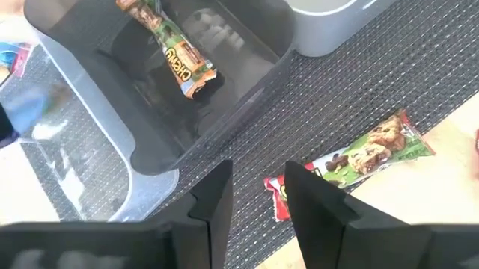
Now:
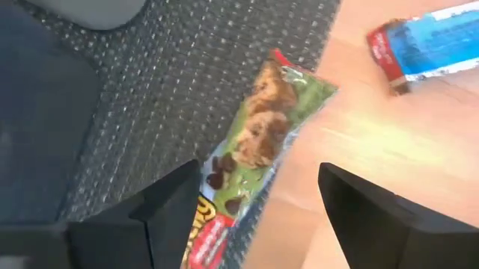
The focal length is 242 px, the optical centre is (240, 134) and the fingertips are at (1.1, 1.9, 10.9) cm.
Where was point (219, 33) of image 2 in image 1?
[370, 85]
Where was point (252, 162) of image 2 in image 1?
[357, 167]
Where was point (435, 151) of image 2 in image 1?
out of view
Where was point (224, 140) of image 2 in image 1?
[345, 147]
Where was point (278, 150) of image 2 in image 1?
[374, 169]
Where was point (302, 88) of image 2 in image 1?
[410, 143]
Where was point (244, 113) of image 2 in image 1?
[366, 139]
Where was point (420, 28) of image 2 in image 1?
out of view
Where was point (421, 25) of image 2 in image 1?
out of view
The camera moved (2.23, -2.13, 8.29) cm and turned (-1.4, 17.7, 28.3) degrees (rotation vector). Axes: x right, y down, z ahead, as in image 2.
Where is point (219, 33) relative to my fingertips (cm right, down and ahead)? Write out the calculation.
In image 1: (370, 85)
Lens distortion: small
Without the rotation = (370, 85) rotated by (1.4, -17.7, -28.3) degrees = (253, 49)
Parallax in x = 253 - 219 = 34 px
Pixels from centre = 253 - 240 = 13 px
Depth = (focal length × move right - pixels from centre × move ahead) / parallax = (242 × 2.23 - 13 × 8.29) / 34 = (539.66 - 107.77) / 34 = 431.89 / 34 = 12.7 cm
Right of the camera = (x - centre x) × depth / focal length = (219 - 240) × 12.7 / 242 = -1.1 cm
Down from the camera = (y - centre y) × depth / focal length = (33 - 134) × 12.7 / 242 = -5.3 cm
From the fingertips = (right, down, depth) - fingertips = (-1.1, -5.3, 12.7) - (1.1, 1.9, 10.9) = (-2.2, -7.2, 1.8) cm
Between the fingers? no
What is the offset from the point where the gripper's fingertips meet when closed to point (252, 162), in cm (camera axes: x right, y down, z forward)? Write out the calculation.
In image 1: (357, 167)
Lens distortion: small
Without the rotation = (357, 167) rotated by (1.4, -17.7, -28.3) degrees = (277, 122)
Parallax in y = 122 - 162 = -40 px
Pixels from centre = 122 - 134 = -12 px
Depth = (focal length × move down - pixels from centre × move ahead) / parallax = (242 × (-2.13) - (-12) × 8.29) / (-40) = (-515.46 - (-99.48)) / (-40) = -415.98 / (-40) = 10.4 cm
Right of the camera = (x - centre x) × depth / focal length = (252 - 240) × 10.4 / 242 = 0.5 cm
Down from the camera = (y - centre y) × depth / focal length = (162 - 134) × 10.4 / 242 = 1.2 cm
From the fingertips = (right, down, depth) - fingertips = (0.5, 1.2, 10.4) - (1.1, 1.9, 10.9) = (-0.6, -0.7, -0.5) cm
Between the fingers? yes
